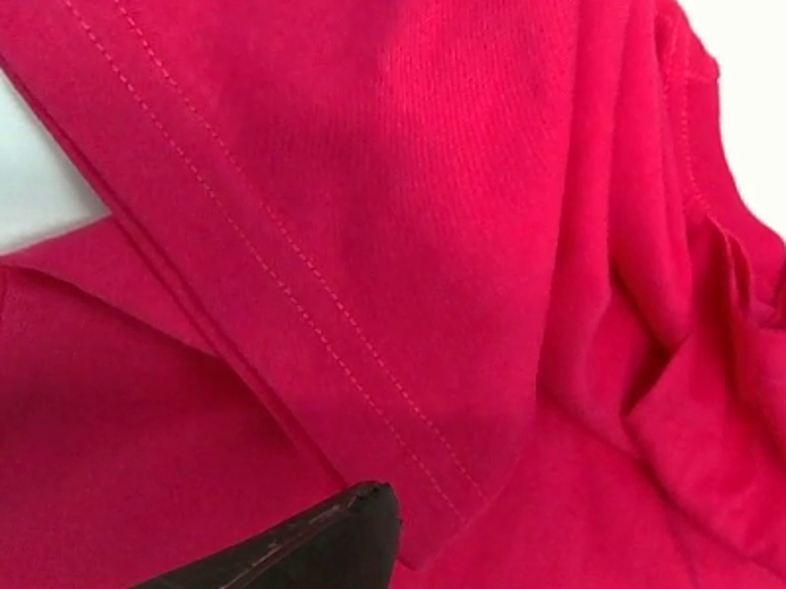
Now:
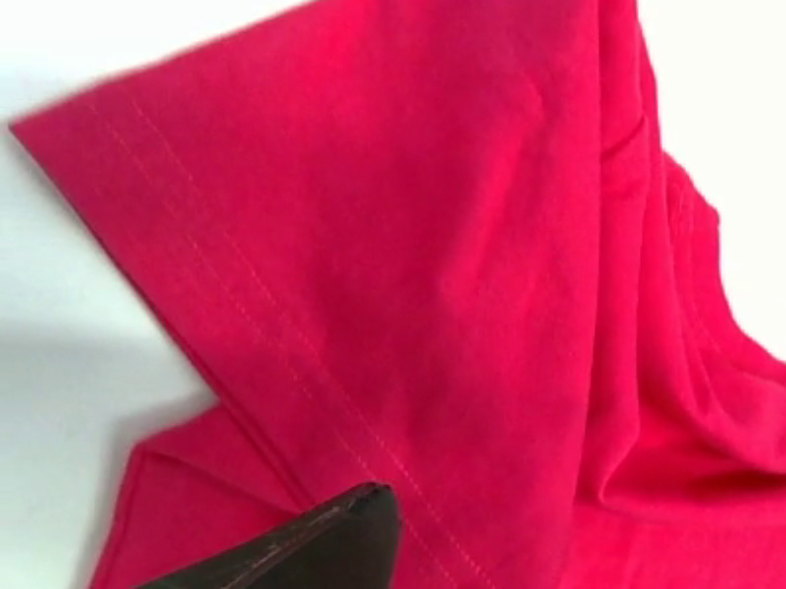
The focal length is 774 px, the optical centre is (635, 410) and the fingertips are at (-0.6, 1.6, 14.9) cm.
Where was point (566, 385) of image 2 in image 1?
[535, 210]
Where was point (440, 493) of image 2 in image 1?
[382, 330]
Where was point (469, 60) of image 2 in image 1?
out of view
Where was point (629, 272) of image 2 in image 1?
[610, 89]
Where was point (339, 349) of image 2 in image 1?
[256, 146]
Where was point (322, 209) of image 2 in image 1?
out of view
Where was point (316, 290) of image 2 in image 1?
[225, 70]
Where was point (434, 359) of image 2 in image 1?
[373, 164]
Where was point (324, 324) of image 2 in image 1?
[236, 113]
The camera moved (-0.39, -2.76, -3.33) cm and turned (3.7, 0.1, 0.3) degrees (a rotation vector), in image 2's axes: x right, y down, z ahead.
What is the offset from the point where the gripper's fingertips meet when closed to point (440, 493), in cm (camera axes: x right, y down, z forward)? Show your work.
In image 1: (382, 330)
Lens distortion: small
With the camera's turn undone = (382, 330) rotated by (-3.7, -0.1, -0.3) degrees = (381, 382)
Parallax in y = 382 − 493 = -111 px
Pixels from centre = 382 − 410 = -28 px
Depth = (focal length × move down − pixels from centre × move ahead) ÷ parallax = (774 × (-2.76) − (-28) × (-3.33)) ÷ (-111) = (-2136.24 − 93.24) ÷ (-111) = -2229.48 ÷ (-111) = 20.1 cm
Right of the camera = (x − centre x) × depth ÷ focal length = (440 − 635) × 20.1 ÷ 774 = -5.1 cm
Down from the camera = (y − centre y) × depth ÷ focal length = (493 − 410) × 20.1 ÷ 774 = 2.2 cm
Offset = (right, down, depth) − fingertips = (-5.1, 2.2, 20.1) − (-0.6, 1.6, 14.9) = (-4.5, 0.6, 5.2) cm
Would the fingertips close on that exact spot? no
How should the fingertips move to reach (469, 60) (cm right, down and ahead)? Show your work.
In image 1: out of view, so can't triangulate
Depth by eye ≈ 18.7 cm
Right of the camera ≈ -4.1 cm
Down from the camera ≈ -8.6 cm
Offset = (right, down, depth) − fingertips = (-4.1, -8.6, 18.7) − (-0.6, 1.6, 14.9) = (-3.5, -10.2, 3.8) cm
Would the fingertips close on that exact spot? no
